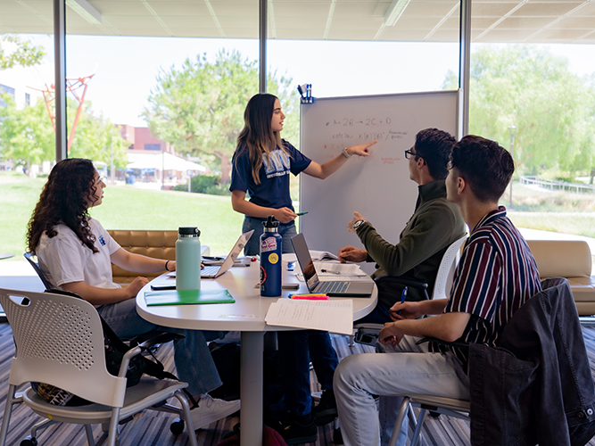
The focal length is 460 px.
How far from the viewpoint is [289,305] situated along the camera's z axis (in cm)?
141

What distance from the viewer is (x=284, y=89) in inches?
162

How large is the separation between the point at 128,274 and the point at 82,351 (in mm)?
2140

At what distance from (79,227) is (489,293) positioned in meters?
1.52

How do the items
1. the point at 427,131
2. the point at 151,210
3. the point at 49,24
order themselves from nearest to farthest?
the point at 427,131
the point at 49,24
the point at 151,210

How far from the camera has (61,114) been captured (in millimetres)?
3807

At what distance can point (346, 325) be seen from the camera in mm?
1243

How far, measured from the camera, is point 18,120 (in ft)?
14.6

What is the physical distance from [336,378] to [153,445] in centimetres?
109

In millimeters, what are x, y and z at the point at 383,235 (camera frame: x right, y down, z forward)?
(629, 95, 3420)

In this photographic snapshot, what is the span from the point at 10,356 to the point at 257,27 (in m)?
3.17

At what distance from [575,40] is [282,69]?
8.32 feet

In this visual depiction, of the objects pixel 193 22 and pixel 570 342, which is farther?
pixel 193 22

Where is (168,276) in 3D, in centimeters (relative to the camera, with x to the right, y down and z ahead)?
(-55, 23, 194)

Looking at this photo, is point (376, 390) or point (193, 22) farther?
point (193, 22)

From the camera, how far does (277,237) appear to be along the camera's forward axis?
1.51 m

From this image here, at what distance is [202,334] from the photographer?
1.75 metres

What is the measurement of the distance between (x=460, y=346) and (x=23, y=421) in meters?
2.11

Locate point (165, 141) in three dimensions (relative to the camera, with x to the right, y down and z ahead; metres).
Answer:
(-1.42, -0.88, 4.93)

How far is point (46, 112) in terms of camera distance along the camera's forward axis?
4171 millimetres

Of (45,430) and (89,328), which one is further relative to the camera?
(45,430)

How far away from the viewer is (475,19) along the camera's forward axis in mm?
3917

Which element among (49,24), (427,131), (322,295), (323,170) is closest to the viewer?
(322,295)
